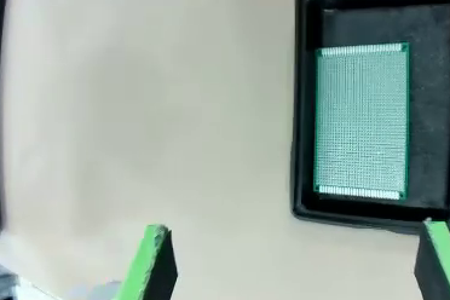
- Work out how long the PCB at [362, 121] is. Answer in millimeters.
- Maybe 123 mm.
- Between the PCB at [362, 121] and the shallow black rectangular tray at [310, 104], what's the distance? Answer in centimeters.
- Straight line: 4.5 cm.
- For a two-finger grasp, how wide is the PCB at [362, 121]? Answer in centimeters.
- About 7.7 cm, judging by the image.
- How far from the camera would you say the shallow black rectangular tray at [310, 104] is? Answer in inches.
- 14.0 in, roughly.
